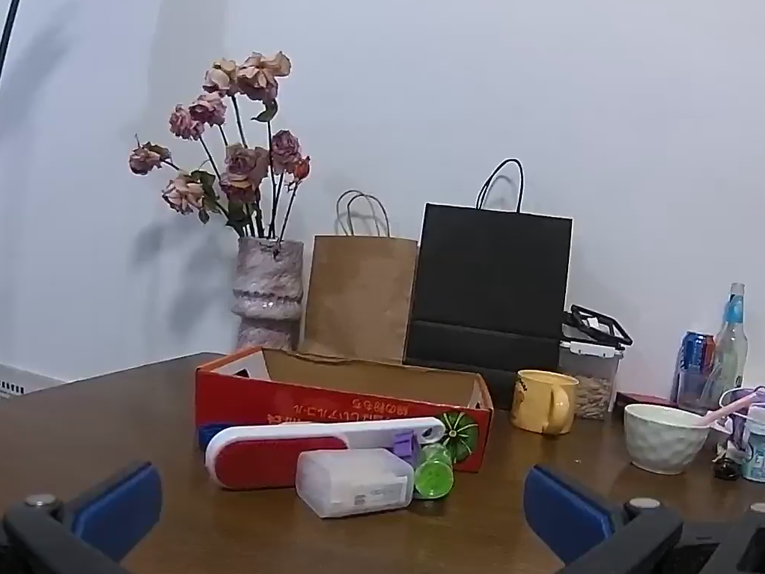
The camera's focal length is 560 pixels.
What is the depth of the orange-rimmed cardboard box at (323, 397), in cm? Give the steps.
Physical span: about 32.7 cm
Opposite edges: (195, 377), (489, 425)
Span in pixels = sqrt((489 - 195)^2 + (425 - 377)^2) = 298 px
Depth = focal length * physical span / span in pixels = 560 * 32.7 / 298 = 61.4 cm
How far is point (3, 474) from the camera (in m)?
0.422
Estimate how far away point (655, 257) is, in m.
0.906
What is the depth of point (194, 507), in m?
0.428
